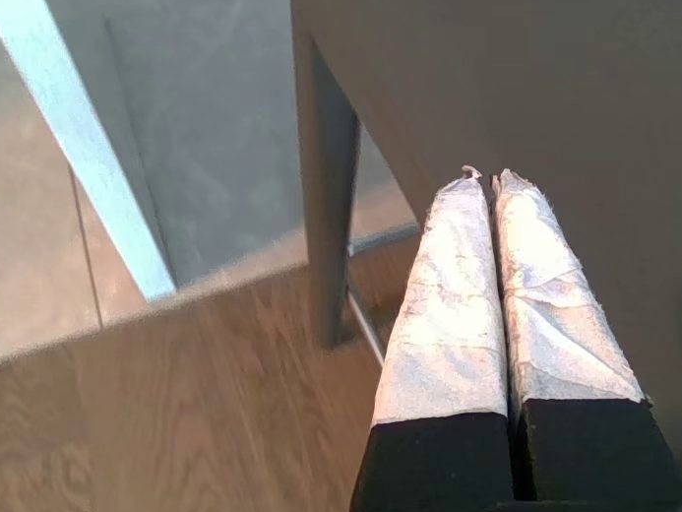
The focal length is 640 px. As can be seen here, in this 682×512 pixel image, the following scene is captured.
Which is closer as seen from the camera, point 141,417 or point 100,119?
point 100,119

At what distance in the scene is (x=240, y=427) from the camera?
0.807 meters

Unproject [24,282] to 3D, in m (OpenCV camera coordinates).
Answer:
(-0.414, 0.033, 0.912)

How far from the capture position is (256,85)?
1106 millimetres

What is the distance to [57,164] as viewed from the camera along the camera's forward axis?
1.022 meters

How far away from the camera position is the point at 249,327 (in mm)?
872

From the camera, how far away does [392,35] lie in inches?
13.10

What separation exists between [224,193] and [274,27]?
0.383 m

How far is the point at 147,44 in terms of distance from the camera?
45.33 inches

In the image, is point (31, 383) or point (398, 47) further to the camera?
point (31, 383)

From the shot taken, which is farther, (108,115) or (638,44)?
(108,115)

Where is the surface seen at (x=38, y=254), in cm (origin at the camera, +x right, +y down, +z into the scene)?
(-40.5, -0.4, 93.4)

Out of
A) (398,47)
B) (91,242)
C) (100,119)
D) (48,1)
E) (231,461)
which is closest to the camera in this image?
(398,47)

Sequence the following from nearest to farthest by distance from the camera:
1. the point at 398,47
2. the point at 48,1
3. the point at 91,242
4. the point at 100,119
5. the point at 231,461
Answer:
the point at 398,47
the point at 48,1
the point at 100,119
the point at 231,461
the point at 91,242

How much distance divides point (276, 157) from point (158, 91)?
0.239 m

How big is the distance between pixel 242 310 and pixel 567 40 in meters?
0.636

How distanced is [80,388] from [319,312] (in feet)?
1.022

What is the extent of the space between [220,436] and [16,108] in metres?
0.643

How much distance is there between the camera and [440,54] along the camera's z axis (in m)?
0.326

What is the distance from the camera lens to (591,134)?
290 mm

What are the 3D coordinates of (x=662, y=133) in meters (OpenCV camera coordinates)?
(0.155, -0.059, 0.288)

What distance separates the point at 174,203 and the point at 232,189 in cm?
8.5

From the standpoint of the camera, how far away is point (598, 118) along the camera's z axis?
0.296 meters
